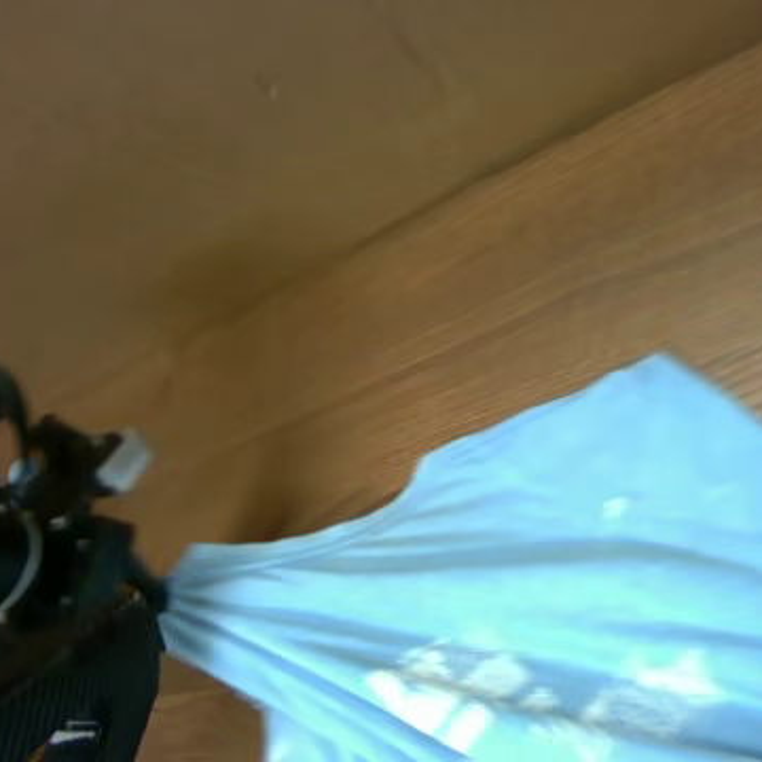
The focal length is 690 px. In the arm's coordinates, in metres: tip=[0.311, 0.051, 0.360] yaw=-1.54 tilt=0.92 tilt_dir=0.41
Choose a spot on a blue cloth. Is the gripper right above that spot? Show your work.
Blue cloth: pixel (549, 614)
Where the gripper would land: (757, 663)
Offset right in the picture ≈ -0.128 m
Offset up in the picture ≈ 0.031 m
Picture right, in the arm's axes = (cos(yaw), sin(yaw)) = (cos(-1.54), sin(-1.54)) = (0.031, -1.000)
Picture up, in the arm's axes = (-sin(yaw), cos(yaw)) = (1.000, 0.031)
Move = offset right × picture right + offset up × picture up = -0.128 × (0.031, -1.000) + 0.031 × (1.000, 0.031) = (0.027, 0.129) m
New position = tip + move = (0.311, 0.051) + (0.027, 0.129) = (0.338, 0.180) m
Distance to move = √(0.027² + 0.129²) = 0.132 m
Lined up (within 0.02 m)? 0.132 ≥ 0.02, so no
